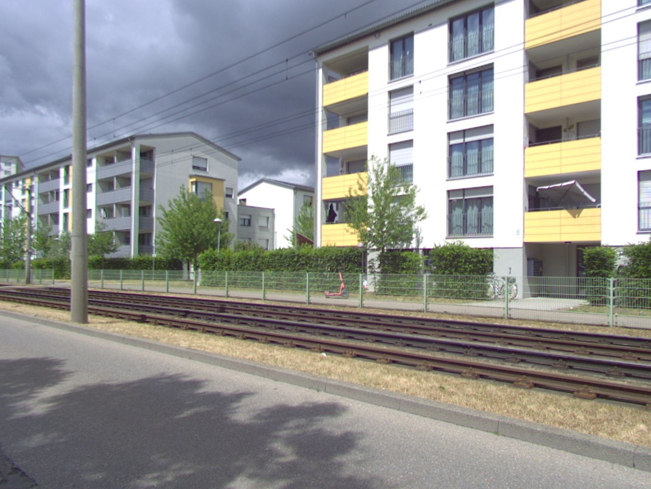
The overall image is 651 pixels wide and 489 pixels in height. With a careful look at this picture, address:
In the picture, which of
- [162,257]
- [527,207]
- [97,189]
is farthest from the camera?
[97,189]

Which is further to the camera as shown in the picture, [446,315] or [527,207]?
[527,207]

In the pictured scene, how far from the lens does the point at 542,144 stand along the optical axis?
22216 mm

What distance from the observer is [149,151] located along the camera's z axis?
48886mm

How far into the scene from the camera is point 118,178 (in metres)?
50.3

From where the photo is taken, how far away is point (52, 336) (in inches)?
406

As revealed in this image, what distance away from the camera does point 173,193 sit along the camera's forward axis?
5066 centimetres

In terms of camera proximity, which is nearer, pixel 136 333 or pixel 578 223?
pixel 136 333

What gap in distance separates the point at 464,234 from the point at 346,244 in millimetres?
7349

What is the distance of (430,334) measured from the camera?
34.7ft

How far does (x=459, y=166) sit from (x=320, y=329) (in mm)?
13257

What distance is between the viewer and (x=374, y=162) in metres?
26.2

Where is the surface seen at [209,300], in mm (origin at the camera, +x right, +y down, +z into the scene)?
(-5159, 2436, 21939)

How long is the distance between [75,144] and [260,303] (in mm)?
9531

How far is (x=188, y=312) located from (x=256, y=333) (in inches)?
248

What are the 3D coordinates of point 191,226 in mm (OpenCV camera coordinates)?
(-9003, -1181, 33188)

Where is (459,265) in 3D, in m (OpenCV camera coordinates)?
(5.30, 0.79, 18.91)

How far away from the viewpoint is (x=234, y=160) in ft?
185

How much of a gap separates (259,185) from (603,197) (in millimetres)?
48308

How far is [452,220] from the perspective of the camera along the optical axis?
23054 millimetres

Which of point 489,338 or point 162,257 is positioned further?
point 162,257

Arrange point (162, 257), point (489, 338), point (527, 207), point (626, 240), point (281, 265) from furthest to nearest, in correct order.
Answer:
point (162, 257), point (281, 265), point (527, 207), point (626, 240), point (489, 338)

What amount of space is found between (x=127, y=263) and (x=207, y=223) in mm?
15680
